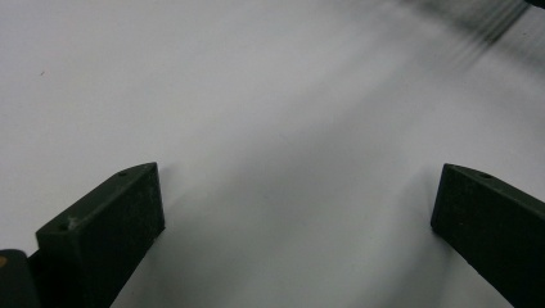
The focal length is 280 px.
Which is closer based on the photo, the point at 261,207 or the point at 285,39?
the point at 261,207

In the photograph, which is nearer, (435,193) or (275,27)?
(435,193)

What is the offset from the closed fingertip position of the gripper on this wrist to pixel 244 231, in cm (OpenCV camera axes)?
(-2.1, 2.6, 0.5)

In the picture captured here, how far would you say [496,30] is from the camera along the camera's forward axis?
0.170m

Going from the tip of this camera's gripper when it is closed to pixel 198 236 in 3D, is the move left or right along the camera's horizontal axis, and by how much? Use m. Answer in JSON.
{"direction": "left", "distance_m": 0.041}

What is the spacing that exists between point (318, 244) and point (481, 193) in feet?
0.201

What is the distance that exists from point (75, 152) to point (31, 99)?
4.6 cm

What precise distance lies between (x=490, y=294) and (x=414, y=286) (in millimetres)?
25

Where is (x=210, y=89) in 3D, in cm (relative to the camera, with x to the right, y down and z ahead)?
(-3.4, -3.5, 15.1)

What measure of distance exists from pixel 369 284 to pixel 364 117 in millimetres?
78

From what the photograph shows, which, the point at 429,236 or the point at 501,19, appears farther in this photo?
the point at 501,19

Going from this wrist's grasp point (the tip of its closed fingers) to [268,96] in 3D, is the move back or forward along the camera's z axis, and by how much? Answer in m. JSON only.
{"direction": "forward", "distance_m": 0.035}

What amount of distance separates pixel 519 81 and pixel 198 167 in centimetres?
18.0

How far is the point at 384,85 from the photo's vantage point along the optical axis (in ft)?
0.498

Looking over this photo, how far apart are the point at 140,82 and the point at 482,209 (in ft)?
0.531

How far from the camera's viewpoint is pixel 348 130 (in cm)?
14.0

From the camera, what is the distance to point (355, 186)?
0.127 meters

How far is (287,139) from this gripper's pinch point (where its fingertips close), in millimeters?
28

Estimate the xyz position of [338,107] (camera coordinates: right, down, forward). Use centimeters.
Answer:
(3.4, -2.5, 14.6)

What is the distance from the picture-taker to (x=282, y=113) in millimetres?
144

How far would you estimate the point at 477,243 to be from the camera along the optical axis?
0.083 metres

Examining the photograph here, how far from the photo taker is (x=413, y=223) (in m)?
0.121

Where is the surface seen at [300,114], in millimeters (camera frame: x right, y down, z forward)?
(14, -20, 144)

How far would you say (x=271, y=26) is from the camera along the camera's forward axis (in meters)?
0.172

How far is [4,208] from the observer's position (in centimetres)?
12.3
